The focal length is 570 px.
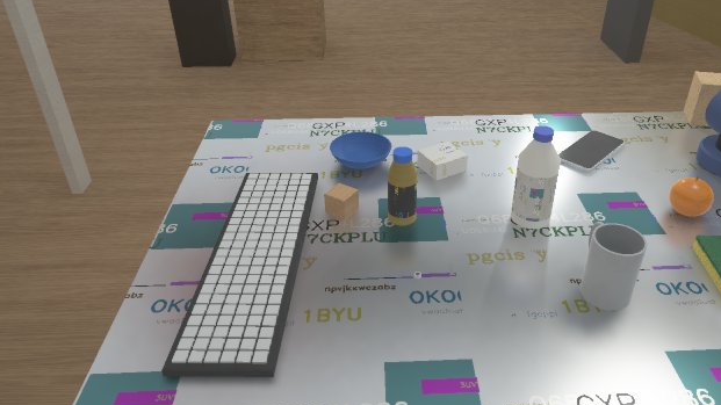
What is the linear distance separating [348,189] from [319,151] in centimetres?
21.1

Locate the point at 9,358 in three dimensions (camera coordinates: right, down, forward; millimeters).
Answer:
(-981, 434, 1708)

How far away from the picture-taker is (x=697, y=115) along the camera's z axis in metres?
1.165

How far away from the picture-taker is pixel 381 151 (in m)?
1.102

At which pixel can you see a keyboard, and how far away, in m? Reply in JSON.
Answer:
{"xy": [246, 282], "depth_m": 0.809}

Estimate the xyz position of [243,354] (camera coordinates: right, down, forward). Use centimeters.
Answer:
(-13.9, 18.1, 70.6)

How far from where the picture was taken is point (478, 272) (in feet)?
2.728

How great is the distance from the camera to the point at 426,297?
79.4cm

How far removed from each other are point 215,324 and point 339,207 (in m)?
0.278

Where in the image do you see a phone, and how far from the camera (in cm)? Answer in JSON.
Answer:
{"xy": [590, 151], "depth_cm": 108.6}

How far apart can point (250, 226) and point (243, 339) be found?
0.756ft

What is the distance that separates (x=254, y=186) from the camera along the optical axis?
3.321 ft

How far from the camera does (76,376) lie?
164.3 cm

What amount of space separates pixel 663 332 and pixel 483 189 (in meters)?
0.380

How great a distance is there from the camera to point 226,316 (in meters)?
0.759

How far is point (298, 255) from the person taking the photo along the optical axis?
858 mm

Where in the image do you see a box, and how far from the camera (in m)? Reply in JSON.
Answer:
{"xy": [441, 160], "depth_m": 1.026}
